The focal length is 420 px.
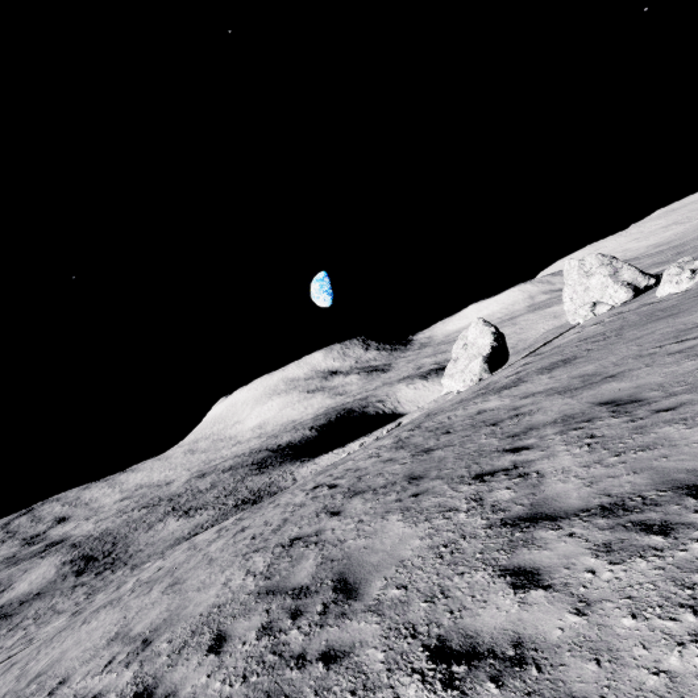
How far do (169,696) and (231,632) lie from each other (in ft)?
3.49

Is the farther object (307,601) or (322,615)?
(307,601)

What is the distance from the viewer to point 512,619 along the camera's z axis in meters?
3.45

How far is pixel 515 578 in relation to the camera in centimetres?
399

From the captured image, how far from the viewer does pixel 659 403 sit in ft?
22.5

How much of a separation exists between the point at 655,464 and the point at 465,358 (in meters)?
36.6

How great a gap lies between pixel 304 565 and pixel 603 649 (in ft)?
16.4

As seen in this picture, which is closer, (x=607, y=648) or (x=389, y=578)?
(x=607, y=648)

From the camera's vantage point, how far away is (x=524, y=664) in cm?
295

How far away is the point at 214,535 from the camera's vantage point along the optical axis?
58.2 feet

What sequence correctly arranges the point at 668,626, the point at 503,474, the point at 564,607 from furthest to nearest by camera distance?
the point at 503,474, the point at 564,607, the point at 668,626

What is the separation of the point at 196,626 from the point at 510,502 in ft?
17.0

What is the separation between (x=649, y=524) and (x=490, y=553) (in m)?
1.53

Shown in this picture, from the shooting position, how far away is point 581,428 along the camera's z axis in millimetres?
7328

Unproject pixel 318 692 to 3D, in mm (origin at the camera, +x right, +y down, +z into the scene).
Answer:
(-283, 3100, 3576)

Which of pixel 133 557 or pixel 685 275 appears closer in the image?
pixel 685 275

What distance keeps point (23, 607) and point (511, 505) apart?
76140mm

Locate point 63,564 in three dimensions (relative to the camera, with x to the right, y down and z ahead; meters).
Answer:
(-53.78, 40.84, 73.87)

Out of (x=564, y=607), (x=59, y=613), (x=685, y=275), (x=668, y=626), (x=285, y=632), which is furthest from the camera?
(x=59, y=613)

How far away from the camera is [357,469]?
14.2 meters

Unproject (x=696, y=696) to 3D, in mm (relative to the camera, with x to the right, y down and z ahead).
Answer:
(1891, 1911, 2289)

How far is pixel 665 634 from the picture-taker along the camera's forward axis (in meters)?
2.73

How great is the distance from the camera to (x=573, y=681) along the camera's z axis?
267 cm
